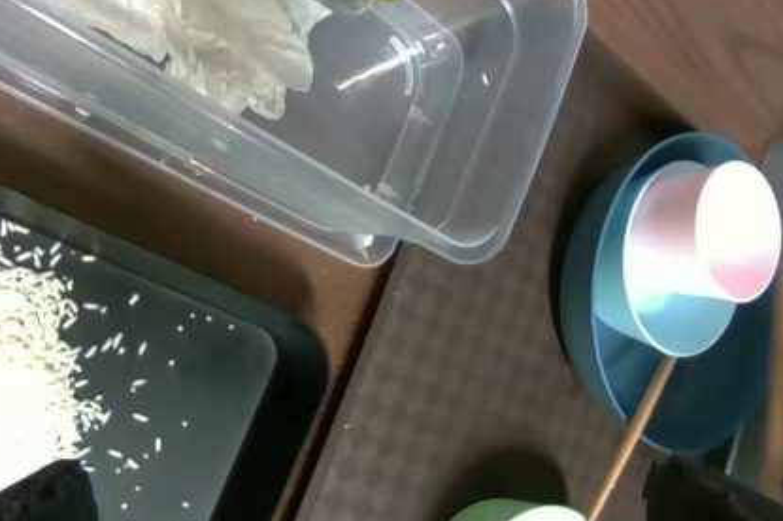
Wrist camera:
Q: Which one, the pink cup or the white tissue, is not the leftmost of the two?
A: the pink cup
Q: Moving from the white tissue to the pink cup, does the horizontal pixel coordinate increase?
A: yes
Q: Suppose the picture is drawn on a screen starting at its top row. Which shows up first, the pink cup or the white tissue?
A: the white tissue
